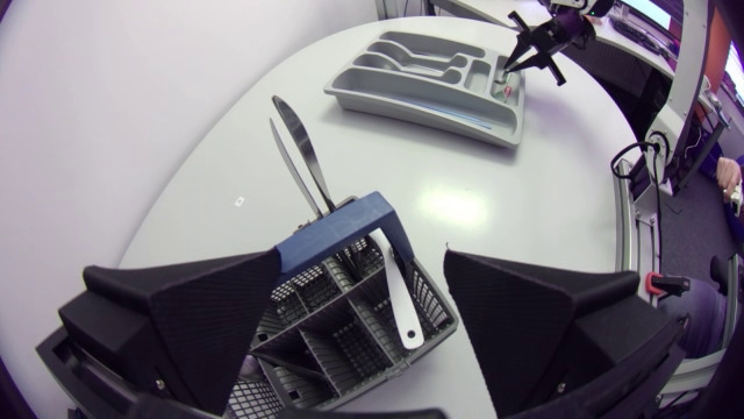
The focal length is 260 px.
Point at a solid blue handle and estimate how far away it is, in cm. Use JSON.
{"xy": [335, 234], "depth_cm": 12.5}
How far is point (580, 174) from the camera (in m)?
0.326
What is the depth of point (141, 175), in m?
0.460
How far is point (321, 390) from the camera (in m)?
0.211
